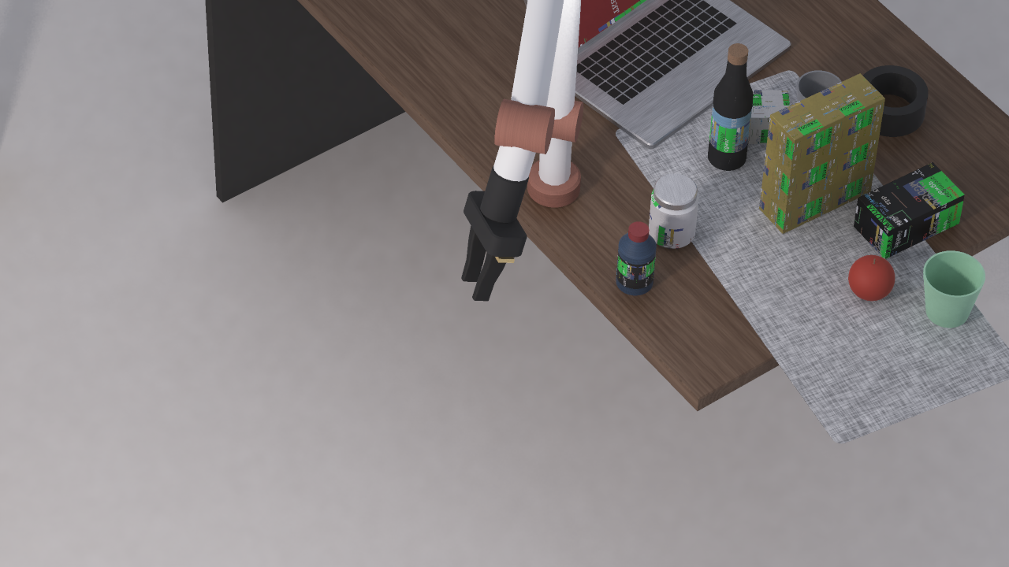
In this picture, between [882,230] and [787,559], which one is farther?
[787,559]

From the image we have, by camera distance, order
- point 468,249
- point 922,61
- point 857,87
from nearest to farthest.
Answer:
point 468,249, point 857,87, point 922,61

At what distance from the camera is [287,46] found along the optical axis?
19.644ft

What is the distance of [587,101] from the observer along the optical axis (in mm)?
5315

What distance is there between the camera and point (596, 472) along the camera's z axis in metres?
5.77

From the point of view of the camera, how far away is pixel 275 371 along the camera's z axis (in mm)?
5904

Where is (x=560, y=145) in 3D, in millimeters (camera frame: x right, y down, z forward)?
(84, -207, 5096)

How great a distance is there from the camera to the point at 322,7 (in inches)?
214.77

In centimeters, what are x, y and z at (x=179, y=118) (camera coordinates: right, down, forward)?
(-60.3, -30.6, 630.1)

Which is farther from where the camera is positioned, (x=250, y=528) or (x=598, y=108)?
(x=250, y=528)

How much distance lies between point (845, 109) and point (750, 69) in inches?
14.04

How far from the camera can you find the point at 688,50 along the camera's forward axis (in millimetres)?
5391

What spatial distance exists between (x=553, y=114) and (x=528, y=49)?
0.324ft

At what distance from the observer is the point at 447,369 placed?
19.408 feet

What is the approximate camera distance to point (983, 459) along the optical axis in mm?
5813

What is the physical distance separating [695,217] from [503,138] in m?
0.75

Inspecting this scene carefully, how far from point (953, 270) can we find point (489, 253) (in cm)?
89.5
